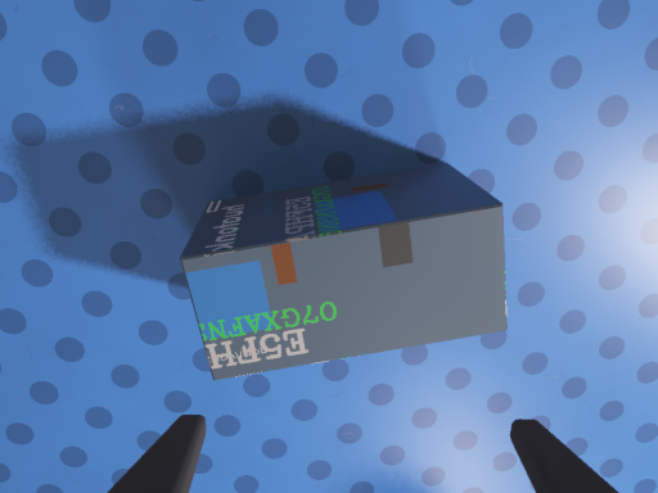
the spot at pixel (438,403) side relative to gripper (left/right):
right
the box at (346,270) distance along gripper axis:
9 cm
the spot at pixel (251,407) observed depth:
31 cm
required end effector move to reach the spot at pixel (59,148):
13 cm left, then 3 cm up, then 16 cm forward
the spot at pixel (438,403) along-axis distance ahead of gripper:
17 cm
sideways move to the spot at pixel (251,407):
5 cm left
